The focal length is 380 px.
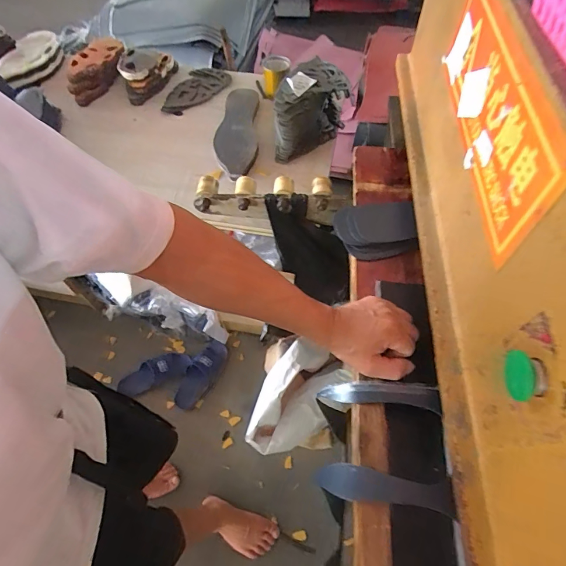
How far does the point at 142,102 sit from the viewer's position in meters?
1.08

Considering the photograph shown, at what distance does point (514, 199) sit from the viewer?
34.5 cm

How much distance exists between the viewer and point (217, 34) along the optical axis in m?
1.59

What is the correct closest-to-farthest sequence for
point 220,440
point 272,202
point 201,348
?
point 272,202, point 220,440, point 201,348

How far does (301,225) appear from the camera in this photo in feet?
2.62

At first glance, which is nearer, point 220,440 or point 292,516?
point 292,516

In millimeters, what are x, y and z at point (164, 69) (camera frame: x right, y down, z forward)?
(-343, -623, 1107)

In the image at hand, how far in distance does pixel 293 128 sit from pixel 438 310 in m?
0.57

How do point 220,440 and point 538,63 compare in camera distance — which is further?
point 220,440

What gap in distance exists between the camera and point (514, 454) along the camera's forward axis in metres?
0.33

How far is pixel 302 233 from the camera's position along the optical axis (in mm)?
802

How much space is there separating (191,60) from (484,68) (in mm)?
1512

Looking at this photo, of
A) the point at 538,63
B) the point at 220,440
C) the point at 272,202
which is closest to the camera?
the point at 538,63

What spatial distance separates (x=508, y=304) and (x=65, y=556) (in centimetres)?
60.5

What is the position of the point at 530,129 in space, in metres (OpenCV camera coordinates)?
(0.216, -0.134, 0.321)

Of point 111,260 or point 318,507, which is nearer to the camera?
point 111,260

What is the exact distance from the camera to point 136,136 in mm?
1047

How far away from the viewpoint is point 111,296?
1.27 meters

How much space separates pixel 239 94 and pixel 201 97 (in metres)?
0.11

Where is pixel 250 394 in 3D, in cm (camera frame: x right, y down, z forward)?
(-11.5, 39.2, 139.2)

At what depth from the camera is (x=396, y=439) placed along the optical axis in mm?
734

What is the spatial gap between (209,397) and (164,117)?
3.054 feet

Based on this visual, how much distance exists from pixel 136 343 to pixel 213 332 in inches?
16.05
